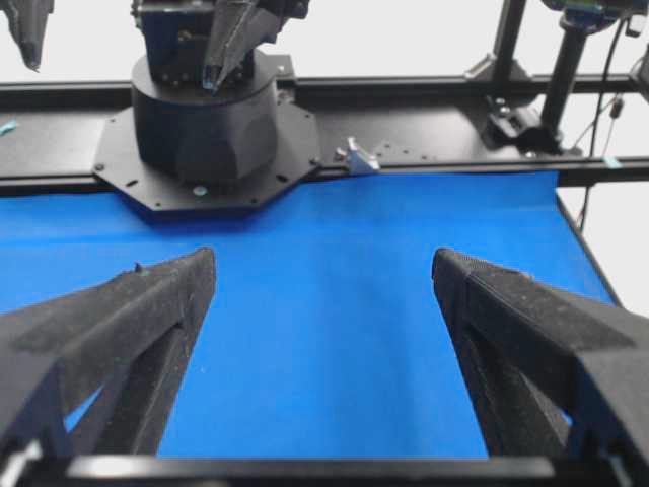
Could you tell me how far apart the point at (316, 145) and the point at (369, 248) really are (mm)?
123mm
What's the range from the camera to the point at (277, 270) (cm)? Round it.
51cm
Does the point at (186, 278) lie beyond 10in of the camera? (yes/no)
no
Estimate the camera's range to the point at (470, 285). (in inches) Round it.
5in
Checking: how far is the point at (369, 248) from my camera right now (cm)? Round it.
54cm
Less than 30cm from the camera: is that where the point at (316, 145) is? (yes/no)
no
